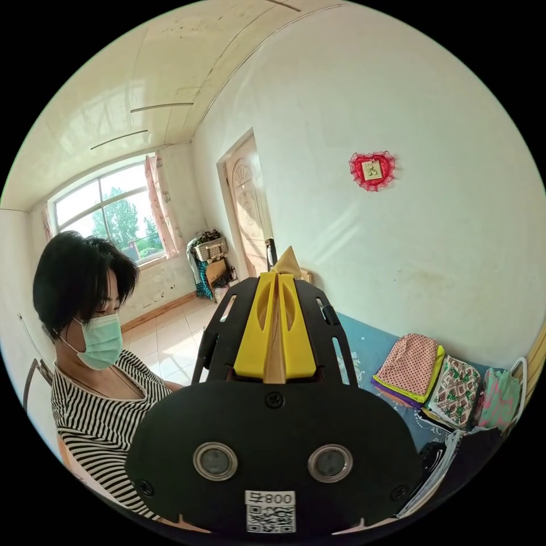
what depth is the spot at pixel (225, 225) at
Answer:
217.2 cm.
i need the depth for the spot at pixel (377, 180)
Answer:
62.7 cm.
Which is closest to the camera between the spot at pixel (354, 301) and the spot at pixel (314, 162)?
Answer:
The spot at pixel (314, 162).
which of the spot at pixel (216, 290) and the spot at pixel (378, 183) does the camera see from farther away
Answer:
The spot at pixel (216, 290).
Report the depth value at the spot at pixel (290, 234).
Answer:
132.3 cm.
